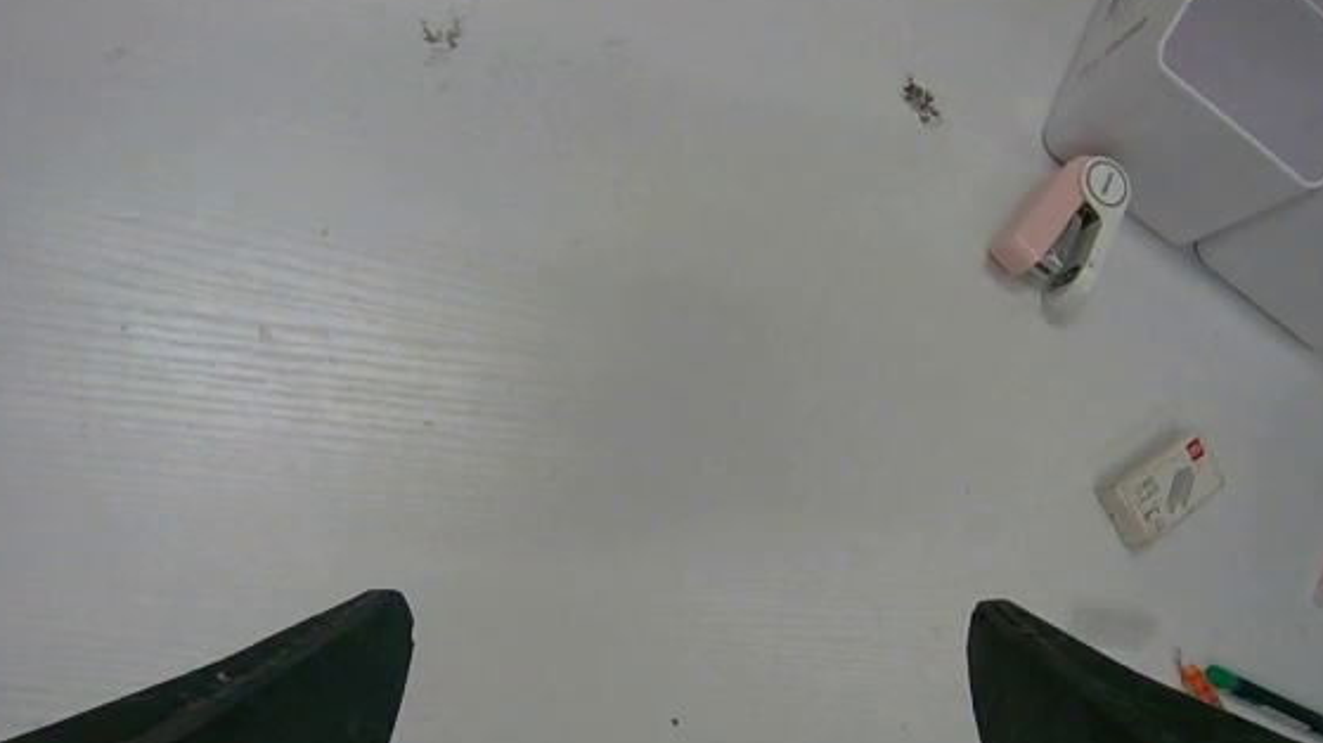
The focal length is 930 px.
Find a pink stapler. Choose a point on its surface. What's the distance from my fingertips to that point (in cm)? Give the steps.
Where the fingertips would meet: at (683, 614), depth ≈ 14.9 cm
Pink stapler: at (1061, 235), depth ≈ 38.6 cm
Ahead = object depth − fingertip depth = 38.6 − 14.9 = 23.7 cm
Right of the fingertips ≈ 15.0 cm
Down from the fingertips ≈ -13.2 cm
Straight-line distance = √(ahead² + right² + down²) = √(23.7² + 15.0² + (-13.2)²) = 31.0 cm
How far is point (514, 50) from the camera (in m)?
0.339
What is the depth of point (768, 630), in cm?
34.3
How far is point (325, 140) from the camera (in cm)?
31.2
